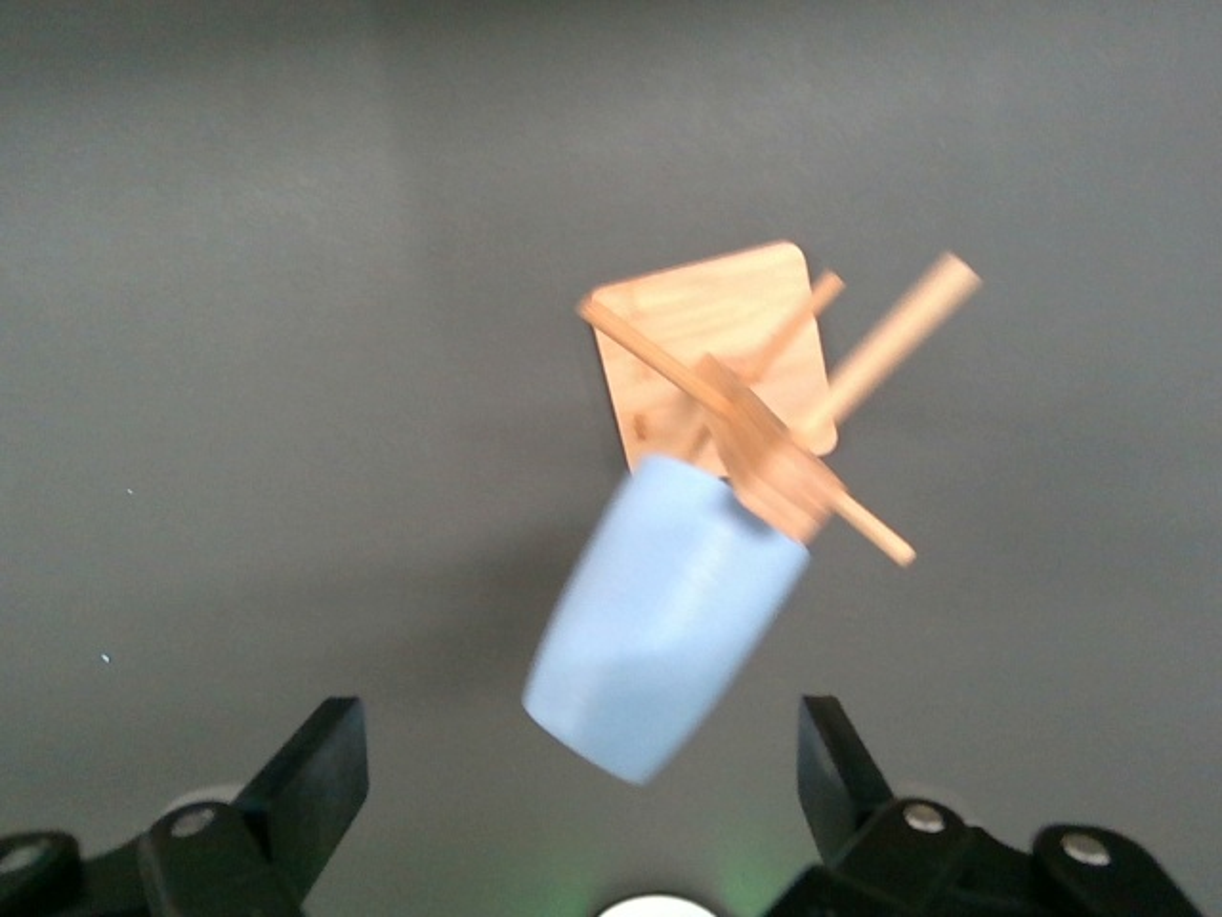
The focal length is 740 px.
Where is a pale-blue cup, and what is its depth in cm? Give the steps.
Pixel: (680, 581)
Opposite edges: (571, 748), (733, 496)
Size in the image = √((733 − 571)² + (748 − 496)²) = 300 px
Real size ≈ 10.7 cm
Depth = focal length × real size / size in the image = 740 × 10.7 / 300 = 26.4 cm
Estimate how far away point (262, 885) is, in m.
0.085
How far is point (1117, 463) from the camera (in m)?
0.571
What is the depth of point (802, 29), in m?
0.513
